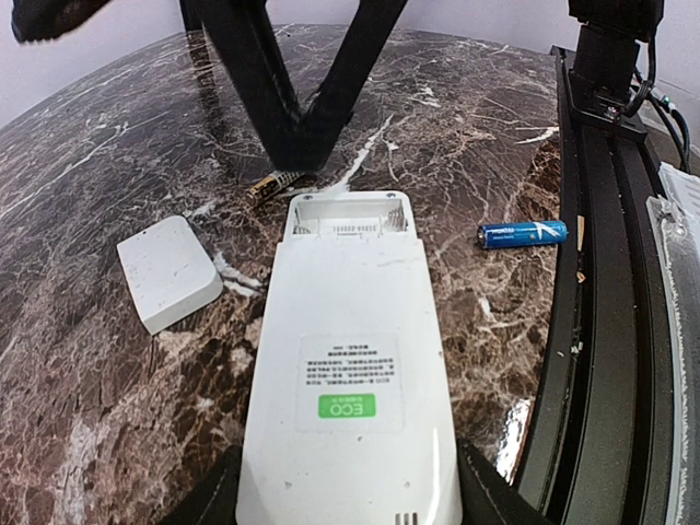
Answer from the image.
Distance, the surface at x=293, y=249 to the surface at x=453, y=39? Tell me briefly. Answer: Looks like 0.439 m.
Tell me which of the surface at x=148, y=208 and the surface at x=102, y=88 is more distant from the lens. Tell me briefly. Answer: I think the surface at x=102, y=88.
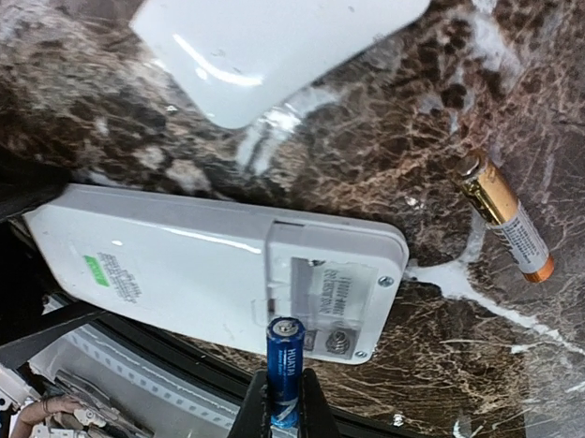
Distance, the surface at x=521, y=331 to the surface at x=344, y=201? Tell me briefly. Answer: Looks like 0.089 m.
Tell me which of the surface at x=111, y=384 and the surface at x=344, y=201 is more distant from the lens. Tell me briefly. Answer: I think the surface at x=111, y=384.
